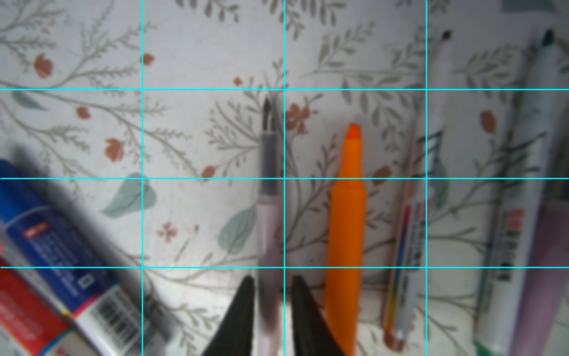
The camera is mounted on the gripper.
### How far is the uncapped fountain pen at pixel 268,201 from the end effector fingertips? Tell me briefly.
3.9 cm away.

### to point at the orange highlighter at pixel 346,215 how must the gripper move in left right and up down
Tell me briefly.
Just 3.2 cm right and 3.4 cm up.

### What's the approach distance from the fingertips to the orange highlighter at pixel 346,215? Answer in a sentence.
That'd be 0.7 cm.

